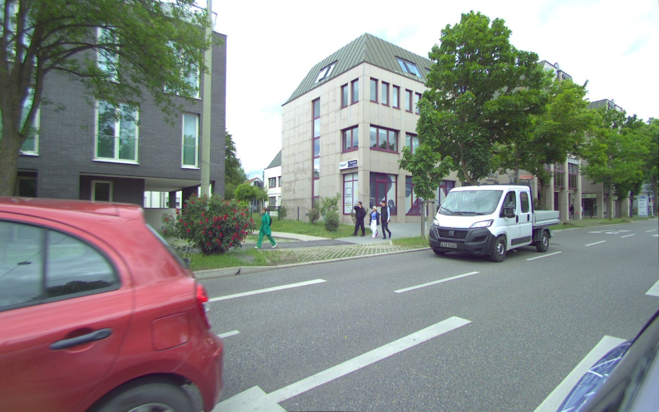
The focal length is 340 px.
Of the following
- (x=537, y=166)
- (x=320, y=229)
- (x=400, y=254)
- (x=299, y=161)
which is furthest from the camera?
(x=299, y=161)

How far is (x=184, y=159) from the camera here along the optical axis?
16983 mm

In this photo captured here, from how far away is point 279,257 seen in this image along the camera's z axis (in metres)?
9.39

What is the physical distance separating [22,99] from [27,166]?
8.81 metres

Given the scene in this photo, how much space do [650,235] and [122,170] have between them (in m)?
25.8

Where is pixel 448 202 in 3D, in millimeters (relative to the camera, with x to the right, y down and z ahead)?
(4012, 14, 11044)

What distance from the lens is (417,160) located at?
49.1 ft

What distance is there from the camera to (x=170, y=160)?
53.8 ft

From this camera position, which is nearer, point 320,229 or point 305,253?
point 305,253

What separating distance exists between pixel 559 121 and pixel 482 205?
1306cm

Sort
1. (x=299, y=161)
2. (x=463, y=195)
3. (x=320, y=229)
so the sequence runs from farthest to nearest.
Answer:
1. (x=299, y=161)
2. (x=320, y=229)
3. (x=463, y=195)

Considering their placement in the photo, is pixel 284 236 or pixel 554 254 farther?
pixel 284 236

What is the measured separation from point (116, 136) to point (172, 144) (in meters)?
2.32

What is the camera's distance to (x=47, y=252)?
7.41 ft

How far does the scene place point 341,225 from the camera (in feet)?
70.8

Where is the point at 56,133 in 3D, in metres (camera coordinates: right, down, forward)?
(-10.95, -2.71, 13.89)

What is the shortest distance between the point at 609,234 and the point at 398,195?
12.5 m

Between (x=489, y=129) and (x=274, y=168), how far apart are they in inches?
1772

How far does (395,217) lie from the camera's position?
25.9 meters

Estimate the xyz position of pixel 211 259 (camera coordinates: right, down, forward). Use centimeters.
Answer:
(-258, 126, 774)

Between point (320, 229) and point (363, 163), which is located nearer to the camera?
point (320, 229)

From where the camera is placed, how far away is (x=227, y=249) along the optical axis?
9435 mm

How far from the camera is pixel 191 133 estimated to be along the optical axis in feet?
57.0
